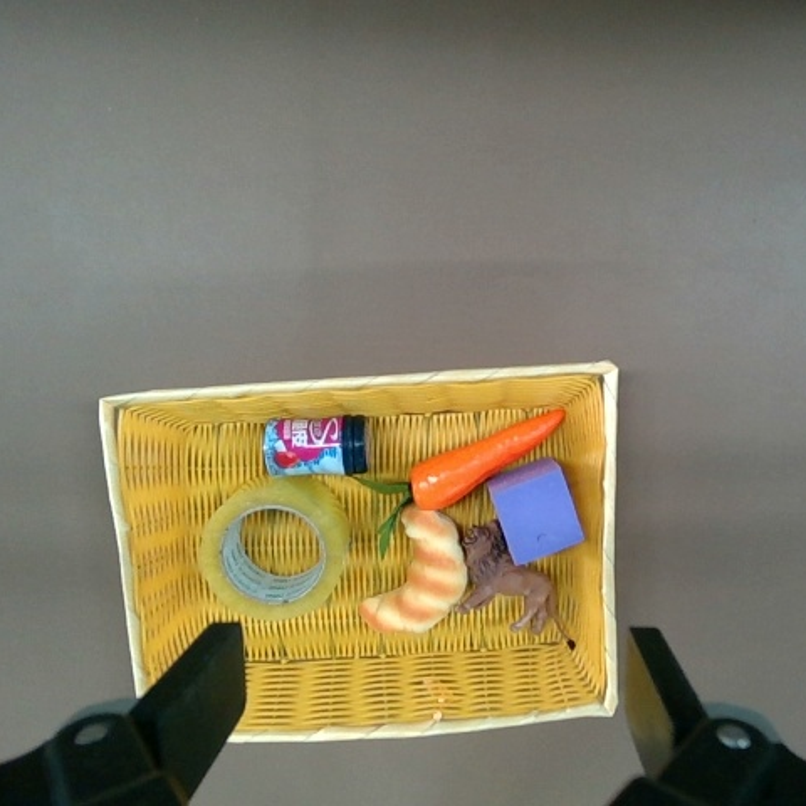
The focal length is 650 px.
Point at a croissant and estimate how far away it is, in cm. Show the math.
Pixel: (422, 575)
Opposite edges: (397, 632), (449, 517)
Apparent span = sqrt((449 - 397)^2 + (632 - 517)^2) = 126 px
Actual span: about 10.6 cm
Distance from the camera = focal length * actual span / apparent span = 650 * 10.6 / 126 = 54.7 cm
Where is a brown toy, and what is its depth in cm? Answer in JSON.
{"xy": [507, 588], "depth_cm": 55.0}
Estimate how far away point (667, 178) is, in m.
0.543
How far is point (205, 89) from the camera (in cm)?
51.4
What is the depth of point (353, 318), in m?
0.542
